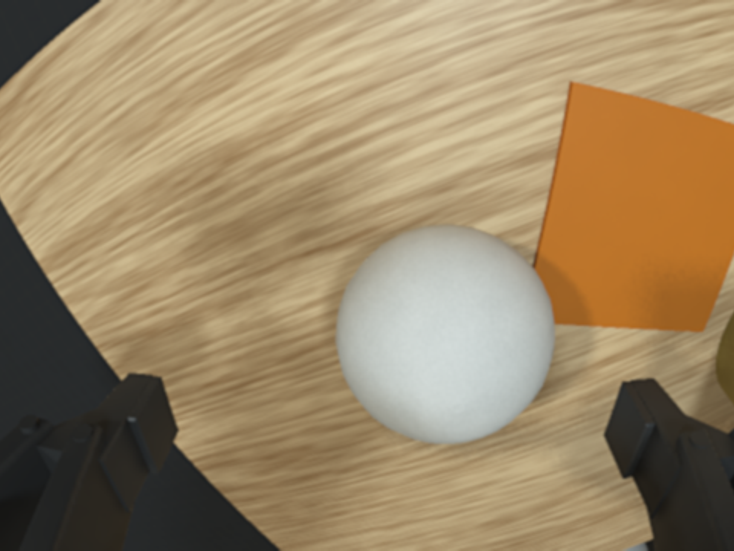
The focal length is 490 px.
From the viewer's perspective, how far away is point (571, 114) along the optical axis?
0.143m

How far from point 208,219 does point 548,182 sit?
0.395 ft

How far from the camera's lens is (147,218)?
0.169 metres

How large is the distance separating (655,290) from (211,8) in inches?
7.57

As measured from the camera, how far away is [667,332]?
0.183 m

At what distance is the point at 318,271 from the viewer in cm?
17.6

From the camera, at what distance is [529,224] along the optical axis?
0.164 m

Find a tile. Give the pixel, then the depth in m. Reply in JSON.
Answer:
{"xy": [643, 211], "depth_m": 0.156}

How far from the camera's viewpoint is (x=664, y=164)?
148 mm

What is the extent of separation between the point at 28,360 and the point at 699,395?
34.3 cm

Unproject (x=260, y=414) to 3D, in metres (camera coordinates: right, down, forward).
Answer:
(-0.048, 0.062, 0.210)

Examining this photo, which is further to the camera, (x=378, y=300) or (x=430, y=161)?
(x=430, y=161)

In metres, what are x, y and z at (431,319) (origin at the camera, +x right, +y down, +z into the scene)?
(0.016, 0.010, 0.115)

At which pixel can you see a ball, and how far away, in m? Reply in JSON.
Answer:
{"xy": [445, 334], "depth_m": 0.114}

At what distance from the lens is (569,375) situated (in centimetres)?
19.5

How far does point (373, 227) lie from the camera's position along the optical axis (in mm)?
167

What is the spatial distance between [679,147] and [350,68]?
0.118 metres

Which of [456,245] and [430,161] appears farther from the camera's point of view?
[430,161]
